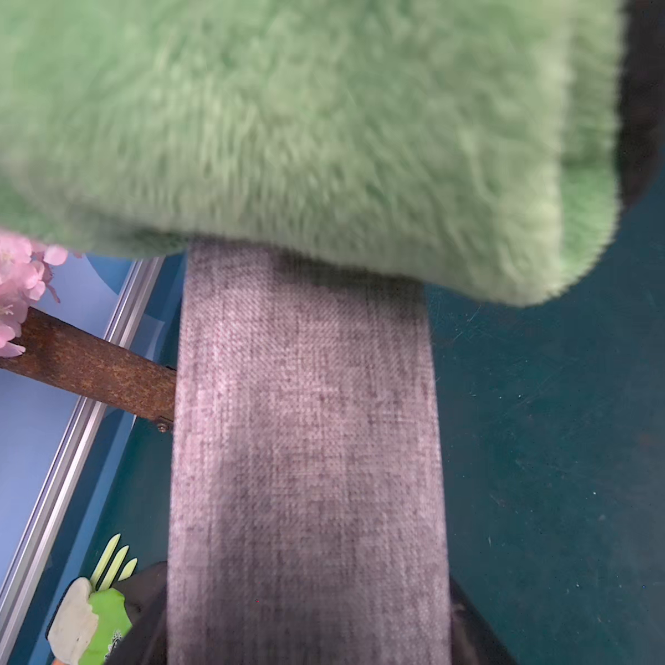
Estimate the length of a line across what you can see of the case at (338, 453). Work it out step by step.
Real size ≈ 5.3 cm
Edge pixels: (173, 453), (440, 453)
Size in the image = 440 − 173 = 267 px
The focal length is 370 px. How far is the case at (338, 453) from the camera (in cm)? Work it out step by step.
Depth = focal length × real size ÷ size in the image = 370 × 5.3 ÷ 267 = 7.3 cm
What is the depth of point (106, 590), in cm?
43.1
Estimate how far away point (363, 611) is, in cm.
6.6
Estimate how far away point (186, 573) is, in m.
0.070
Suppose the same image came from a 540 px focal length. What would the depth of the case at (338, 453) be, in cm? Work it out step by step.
Depth = focal length × real size ÷ size in the image = 540 × 5.3 ÷ 267 = 10.7 cm
